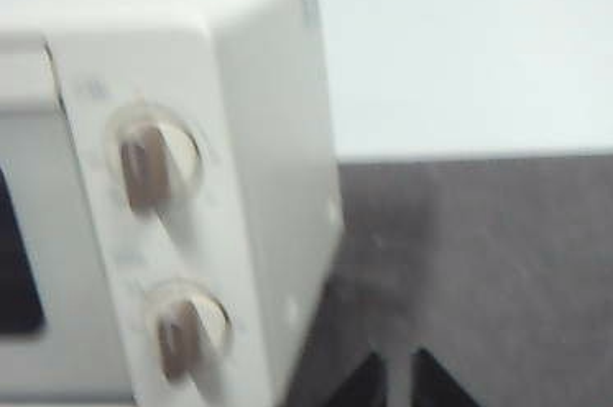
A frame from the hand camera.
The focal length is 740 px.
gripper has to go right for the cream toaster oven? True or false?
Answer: false
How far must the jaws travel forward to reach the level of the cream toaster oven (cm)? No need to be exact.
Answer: 17 cm
